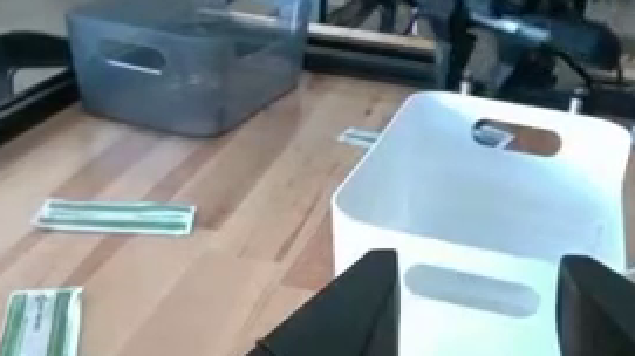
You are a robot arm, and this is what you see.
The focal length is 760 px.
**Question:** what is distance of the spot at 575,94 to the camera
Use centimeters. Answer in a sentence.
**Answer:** The spot at 575,94 lies at roughly 69.3 centimeters from the camera.

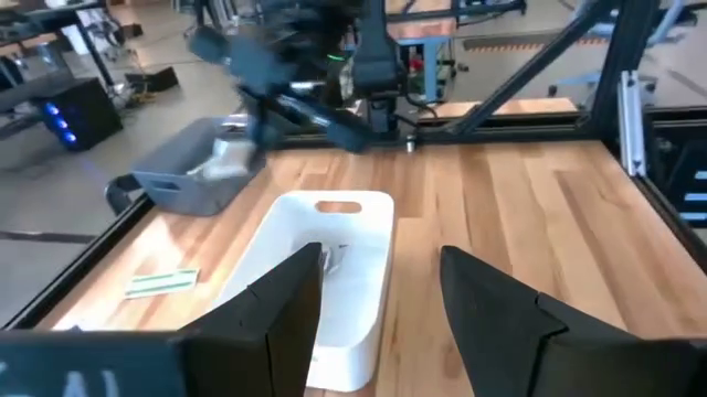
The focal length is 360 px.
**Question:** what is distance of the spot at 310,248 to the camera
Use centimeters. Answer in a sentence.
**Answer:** The spot at 310,248 lies at roughly 10.0 centimeters from the camera.

